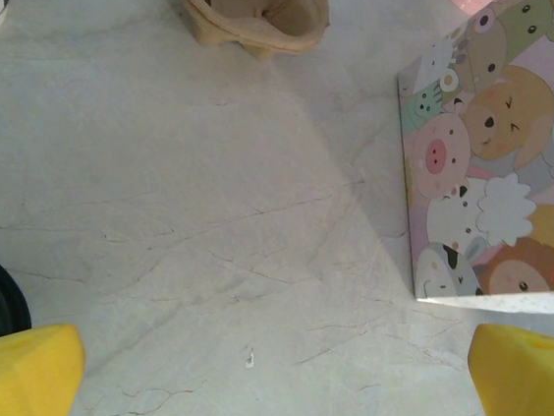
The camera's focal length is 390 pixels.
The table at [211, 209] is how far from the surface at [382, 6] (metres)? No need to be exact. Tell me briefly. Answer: Roughly 0.29 m.
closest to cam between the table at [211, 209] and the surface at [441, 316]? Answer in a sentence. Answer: The table at [211, 209] is closer to the camera.
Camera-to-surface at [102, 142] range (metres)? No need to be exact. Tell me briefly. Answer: About 0.22 m.
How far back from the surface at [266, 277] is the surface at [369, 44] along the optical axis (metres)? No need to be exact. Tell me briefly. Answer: 0.11 m behind.
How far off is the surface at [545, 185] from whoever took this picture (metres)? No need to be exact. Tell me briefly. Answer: 0.22 m, roughly.
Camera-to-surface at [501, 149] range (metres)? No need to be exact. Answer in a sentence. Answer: That's 0.25 m.
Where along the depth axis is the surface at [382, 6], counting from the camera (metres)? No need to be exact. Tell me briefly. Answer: Maybe 0.38 m.
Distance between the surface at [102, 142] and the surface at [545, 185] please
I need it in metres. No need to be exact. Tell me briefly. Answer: Straight line: 0.26 m.
